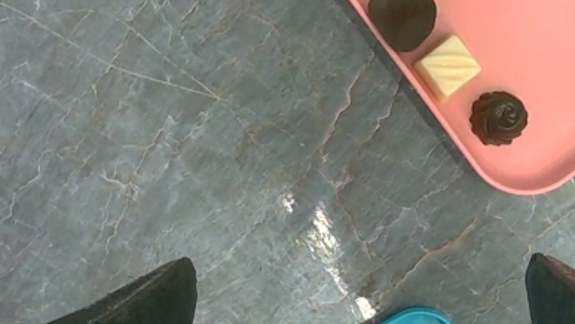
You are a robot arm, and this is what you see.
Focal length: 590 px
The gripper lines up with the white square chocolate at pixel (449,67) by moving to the right.
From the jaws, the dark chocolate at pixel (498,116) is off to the right as seen in the photo.
